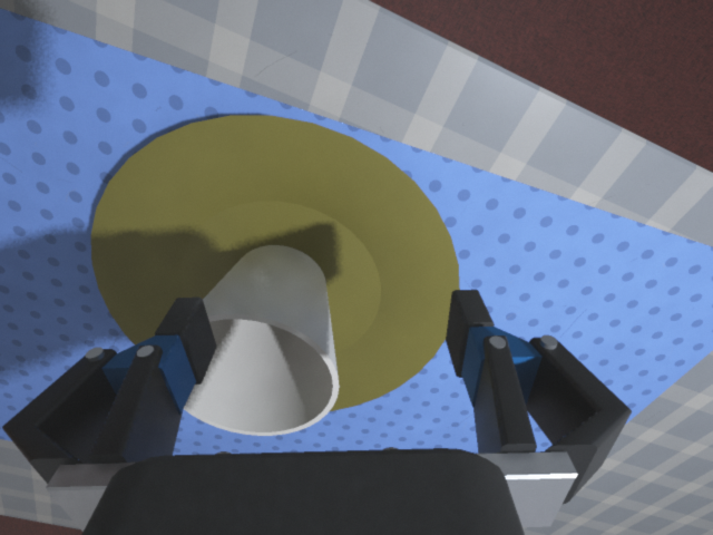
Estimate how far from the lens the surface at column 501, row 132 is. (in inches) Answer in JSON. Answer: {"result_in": 8}
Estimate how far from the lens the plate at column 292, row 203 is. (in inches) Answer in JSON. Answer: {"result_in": 9}
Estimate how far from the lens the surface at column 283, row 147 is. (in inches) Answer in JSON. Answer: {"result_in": 8}
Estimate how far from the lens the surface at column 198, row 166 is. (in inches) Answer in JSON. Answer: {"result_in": 8}
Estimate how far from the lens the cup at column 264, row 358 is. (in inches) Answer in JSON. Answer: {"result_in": 10}
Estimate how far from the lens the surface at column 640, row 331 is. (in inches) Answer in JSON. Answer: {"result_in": 11}
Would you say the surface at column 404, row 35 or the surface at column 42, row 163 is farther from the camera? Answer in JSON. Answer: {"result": "surface at column 42, row 163"}
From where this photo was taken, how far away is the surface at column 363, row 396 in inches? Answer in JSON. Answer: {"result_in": 12}
